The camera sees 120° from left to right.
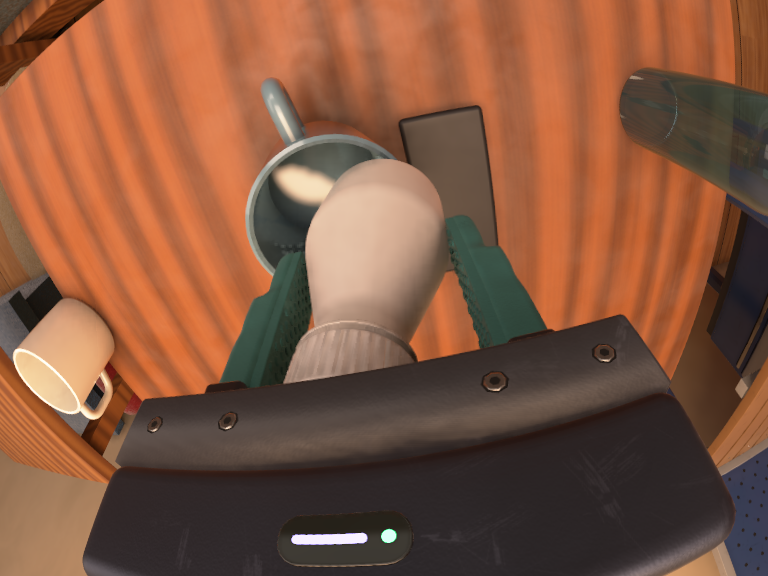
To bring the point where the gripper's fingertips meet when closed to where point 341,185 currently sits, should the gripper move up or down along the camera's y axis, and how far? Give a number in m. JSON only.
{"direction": "up", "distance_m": 0.029}

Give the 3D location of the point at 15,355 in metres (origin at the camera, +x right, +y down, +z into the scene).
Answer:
(-0.390, 0.071, 0.244)

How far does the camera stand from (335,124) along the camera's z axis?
207 millimetres

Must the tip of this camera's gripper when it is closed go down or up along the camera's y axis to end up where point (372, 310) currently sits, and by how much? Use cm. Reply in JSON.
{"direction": "down", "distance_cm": 2.0}

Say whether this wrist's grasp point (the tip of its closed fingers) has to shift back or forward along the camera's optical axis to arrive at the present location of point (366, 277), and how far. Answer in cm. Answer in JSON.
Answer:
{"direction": "back", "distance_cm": 4.7}

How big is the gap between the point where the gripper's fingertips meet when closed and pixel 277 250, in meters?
0.084

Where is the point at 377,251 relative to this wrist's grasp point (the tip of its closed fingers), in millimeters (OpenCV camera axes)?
(1, 3, -40)

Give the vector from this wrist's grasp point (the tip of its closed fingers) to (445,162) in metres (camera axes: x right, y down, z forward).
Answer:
(0.046, -0.075, 0.096)

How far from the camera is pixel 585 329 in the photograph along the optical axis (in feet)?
0.203

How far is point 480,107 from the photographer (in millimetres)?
226

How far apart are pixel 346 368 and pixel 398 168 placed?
0.109m

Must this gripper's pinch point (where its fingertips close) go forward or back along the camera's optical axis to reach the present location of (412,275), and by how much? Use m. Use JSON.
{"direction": "back", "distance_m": 0.038}

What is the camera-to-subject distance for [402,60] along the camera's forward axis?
0.214 metres

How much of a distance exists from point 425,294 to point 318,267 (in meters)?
0.036

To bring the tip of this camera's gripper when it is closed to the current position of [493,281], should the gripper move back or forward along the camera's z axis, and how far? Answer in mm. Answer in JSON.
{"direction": "back", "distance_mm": 51}

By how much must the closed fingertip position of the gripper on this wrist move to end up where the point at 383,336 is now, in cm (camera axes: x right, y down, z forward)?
(0.3, 2.5, -6.6)

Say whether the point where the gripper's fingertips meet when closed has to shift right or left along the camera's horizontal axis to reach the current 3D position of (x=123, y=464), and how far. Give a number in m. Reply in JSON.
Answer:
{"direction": "left", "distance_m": 0.054}

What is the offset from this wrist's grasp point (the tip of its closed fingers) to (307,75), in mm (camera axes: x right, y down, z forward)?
(-49, -131, 66)

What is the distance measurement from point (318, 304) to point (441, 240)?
5.5cm

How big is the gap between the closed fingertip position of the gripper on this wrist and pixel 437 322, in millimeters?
201
